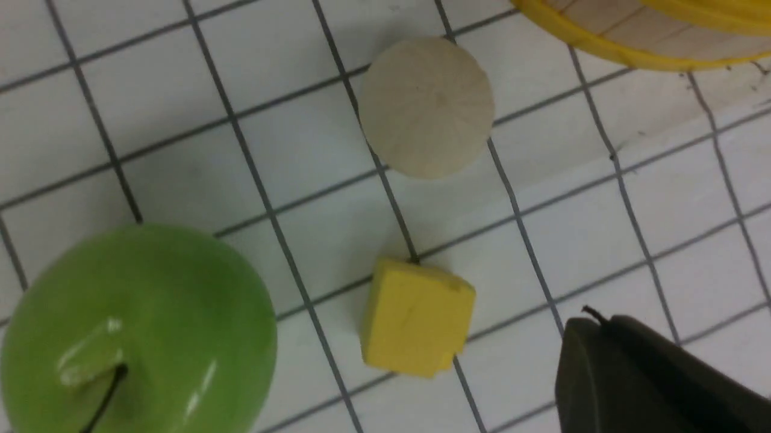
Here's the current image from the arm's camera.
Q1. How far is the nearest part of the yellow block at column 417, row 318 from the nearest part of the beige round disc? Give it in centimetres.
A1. 3.3 cm.

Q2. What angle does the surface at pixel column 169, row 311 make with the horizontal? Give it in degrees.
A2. 9°.

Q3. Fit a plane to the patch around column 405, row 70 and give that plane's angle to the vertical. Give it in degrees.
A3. 73°.

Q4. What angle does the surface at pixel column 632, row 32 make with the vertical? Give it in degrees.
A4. 4°.

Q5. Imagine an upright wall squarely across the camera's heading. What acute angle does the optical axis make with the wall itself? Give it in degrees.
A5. 7°.

